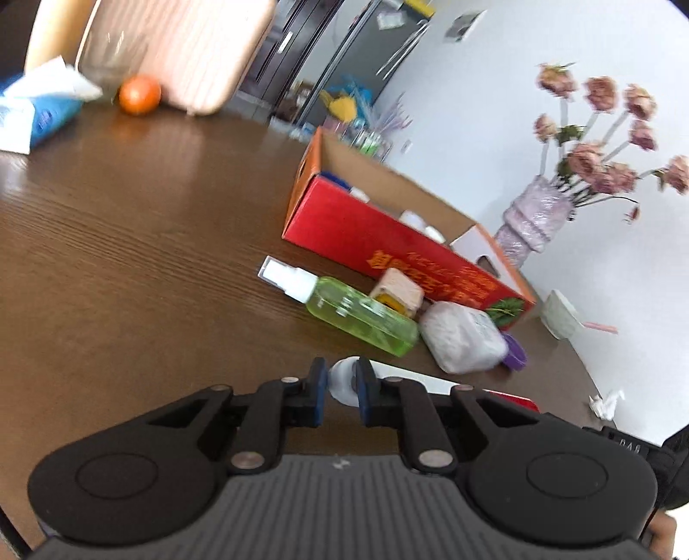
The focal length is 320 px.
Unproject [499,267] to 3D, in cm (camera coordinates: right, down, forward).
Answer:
(24.0, -3.0, 45.2)

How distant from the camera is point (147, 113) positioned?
35.0cm

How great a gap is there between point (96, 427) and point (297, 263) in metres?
0.211

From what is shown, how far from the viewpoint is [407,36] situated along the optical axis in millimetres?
2231

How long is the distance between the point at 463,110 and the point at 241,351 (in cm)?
169.9

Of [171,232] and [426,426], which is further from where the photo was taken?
[171,232]

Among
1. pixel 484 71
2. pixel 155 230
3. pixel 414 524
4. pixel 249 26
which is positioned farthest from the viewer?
pixel 484 71

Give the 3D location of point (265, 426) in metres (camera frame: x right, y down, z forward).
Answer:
(-0.019, 0.034, 0.072)

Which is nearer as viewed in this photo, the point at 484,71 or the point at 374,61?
the point at 484,71

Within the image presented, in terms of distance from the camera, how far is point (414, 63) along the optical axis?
218.6 centimetres

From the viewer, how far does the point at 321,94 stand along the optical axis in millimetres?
2455

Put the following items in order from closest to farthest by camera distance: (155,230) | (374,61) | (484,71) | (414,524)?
(414,524) → (155,230) → (484,71) → (374,61)

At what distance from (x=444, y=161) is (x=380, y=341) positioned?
4.732ft

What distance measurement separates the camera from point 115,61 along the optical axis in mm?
289

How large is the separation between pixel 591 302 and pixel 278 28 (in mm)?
4661

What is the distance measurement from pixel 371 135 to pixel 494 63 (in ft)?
2.933

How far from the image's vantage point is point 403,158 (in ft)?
5.993

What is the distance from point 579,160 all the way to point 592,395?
46.5cm

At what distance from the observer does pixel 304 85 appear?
11.502ft

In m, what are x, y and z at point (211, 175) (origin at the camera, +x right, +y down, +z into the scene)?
(-0.144, -0.122, 0.316)

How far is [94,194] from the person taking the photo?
7.87 inches

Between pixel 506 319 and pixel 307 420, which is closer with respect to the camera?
pixel 307 420

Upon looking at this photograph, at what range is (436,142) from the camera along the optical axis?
1559 mm
